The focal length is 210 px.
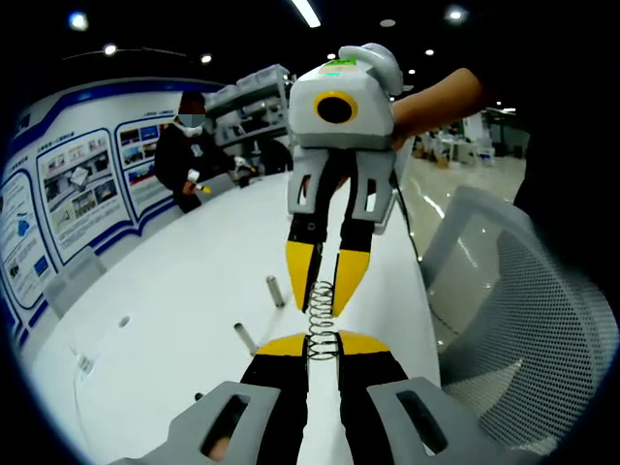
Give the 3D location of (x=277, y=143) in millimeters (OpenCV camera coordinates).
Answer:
(-428, -1039, 2086)

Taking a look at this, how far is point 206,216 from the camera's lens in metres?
0.91

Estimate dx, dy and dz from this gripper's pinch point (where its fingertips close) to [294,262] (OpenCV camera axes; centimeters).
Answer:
(-1.8, -4.2, 2.4)

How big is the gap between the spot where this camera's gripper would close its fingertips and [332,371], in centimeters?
12.7

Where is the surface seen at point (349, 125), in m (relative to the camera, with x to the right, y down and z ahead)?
(0.022, -0.076, 0.123)

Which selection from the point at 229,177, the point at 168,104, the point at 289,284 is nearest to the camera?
the point at 289,284

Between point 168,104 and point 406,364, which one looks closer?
point 406,364

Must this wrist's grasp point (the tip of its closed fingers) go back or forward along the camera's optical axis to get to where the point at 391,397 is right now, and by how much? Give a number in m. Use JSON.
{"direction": "back", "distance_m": 0.069}

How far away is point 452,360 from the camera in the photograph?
181 millimetres

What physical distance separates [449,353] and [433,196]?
2.96 metres

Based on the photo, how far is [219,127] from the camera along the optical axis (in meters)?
2.31

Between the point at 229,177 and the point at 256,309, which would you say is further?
the point at 229,177

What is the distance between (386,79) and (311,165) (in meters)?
0.09

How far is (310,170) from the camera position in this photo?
0.15 m

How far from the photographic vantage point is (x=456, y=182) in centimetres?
290.6

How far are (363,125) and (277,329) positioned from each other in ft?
0.89

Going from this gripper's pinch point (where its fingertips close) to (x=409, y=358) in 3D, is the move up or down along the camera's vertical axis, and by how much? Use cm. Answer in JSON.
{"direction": "down", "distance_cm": 8.2}

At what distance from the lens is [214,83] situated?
7.977ft

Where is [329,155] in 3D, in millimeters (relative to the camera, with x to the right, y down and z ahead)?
(11, -66, 155)

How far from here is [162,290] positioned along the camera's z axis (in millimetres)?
396

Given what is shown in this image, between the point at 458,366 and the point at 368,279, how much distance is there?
0.21 metres

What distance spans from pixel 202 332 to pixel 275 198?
752 mm

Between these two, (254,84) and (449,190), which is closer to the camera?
(254,84)

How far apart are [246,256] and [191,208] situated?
1095 mm

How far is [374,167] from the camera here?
145 millimetres

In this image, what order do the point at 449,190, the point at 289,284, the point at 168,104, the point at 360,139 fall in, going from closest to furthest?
the point at 360,139 → the point at 289,284 → the point at 168,104 → the point at 449,190

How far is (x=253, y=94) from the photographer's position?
2.02 metres
